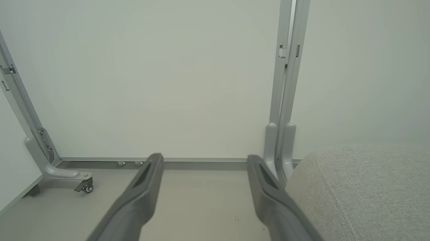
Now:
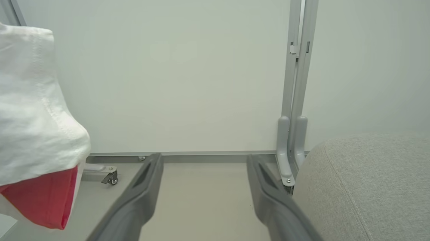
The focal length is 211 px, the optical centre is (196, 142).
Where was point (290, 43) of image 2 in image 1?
[280, 45]
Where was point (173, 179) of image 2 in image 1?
hidden
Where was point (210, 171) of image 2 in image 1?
[194, 179]
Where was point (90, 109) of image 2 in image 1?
[65, 109]
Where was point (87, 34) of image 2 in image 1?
[61, 27]
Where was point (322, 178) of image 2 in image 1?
[314, 194]
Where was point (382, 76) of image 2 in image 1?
[373, 83]
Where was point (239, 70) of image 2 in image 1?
[226, 73]
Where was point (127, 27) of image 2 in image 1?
[106, 21]
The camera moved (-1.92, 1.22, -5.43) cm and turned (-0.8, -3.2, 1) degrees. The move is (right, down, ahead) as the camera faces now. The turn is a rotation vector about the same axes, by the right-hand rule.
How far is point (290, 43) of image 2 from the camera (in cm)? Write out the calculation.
Same point in image 1: (280, 45)
Lens distortion: small
Without the rotation = (280, 45) rotated by (0.8, 3.2, -1) degrees = (293, 37)
Shift in y = 37 - 43 = -6 px, too small to triangulate
Estimated depth: about 67.8 cm
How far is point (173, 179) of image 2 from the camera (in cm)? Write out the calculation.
Same point in image 1: hidden, so can't triangulate
Estimated depth: about 92.9 cm
